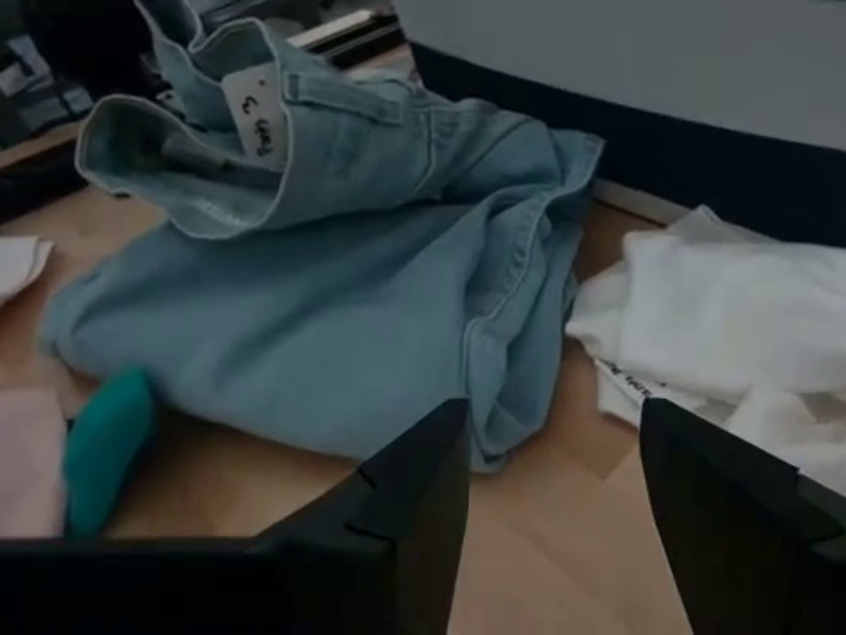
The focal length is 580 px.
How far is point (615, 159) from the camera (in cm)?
36.3
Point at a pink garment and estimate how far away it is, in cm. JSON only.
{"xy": [0, 433], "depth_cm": 28.5}
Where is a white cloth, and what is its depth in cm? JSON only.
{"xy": [741, 320], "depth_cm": 27.1}
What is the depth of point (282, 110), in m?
0.25
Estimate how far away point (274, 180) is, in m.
0.30
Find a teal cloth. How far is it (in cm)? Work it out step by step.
Pixel: (115, 422)
Endpoints: (67, 517), (141, 373)
Apparent size = √((141 - 67)² + (517 - 373)²) = 162 px
True size ≈ 7.2 cm
Distance from the camera = focal length × true size / apparent size = 580 × 7.2 / 162 = 25.8 cm
